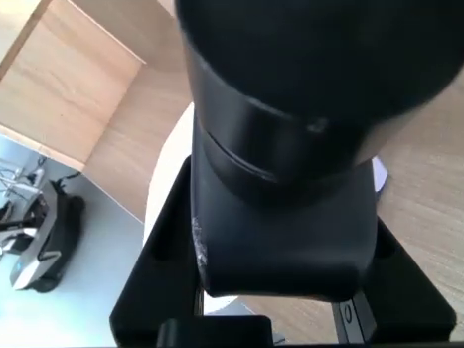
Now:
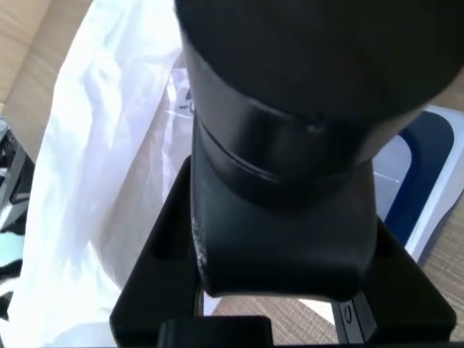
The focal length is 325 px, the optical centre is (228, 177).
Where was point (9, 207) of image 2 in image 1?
[36, 264]
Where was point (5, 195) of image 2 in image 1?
[32, 253]
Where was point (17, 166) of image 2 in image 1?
[47, 226]
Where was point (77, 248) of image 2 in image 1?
hidden
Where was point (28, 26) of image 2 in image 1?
[109, 111]
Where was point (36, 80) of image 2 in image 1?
[115, 147]
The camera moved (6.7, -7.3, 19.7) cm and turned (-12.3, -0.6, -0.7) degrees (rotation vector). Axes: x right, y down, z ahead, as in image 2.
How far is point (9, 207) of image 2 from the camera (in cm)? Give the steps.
In image 1: (36, 264)
Lens distortion: small
With the camera's turn undone = (36, 264) rotated by (12.3, 0.6, 0.7) degrees = (46, 190)
Parallax in x = 46 - 9 = 37 px
Pixels from centre = 46 - 228 = -182 px
Depth = (focal length * move right - pixels from centre * move ahead) / parallax = (325 * 6.7 - (-182) * 19.7) / 37 = (2177.5 - (-3585.4)) / 37 = 5762.9 / 37 = 155.8 cm
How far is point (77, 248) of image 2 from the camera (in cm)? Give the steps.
In image 1: hidden, so can't triangulate
Depth by eye: about 32.3 cm
